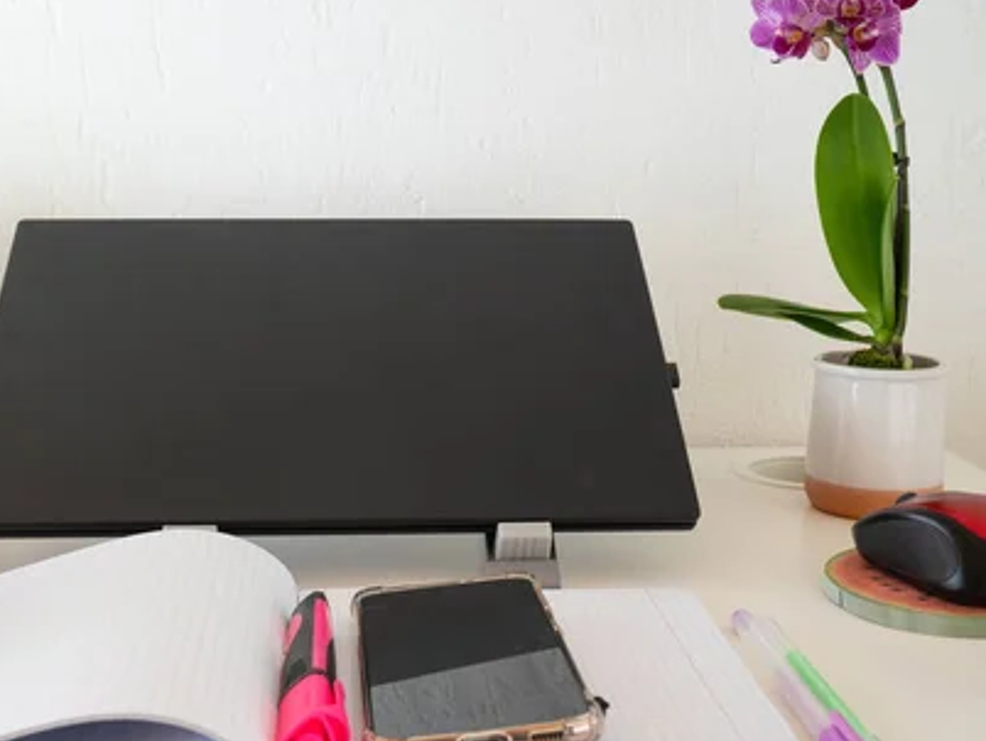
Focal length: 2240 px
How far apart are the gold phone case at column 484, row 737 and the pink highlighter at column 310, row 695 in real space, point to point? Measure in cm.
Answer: About 6.6 cm apart.
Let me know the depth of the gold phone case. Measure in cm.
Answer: Close to 75.7 cm.
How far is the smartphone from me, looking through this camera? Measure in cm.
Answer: Maybe 79.8 cm.
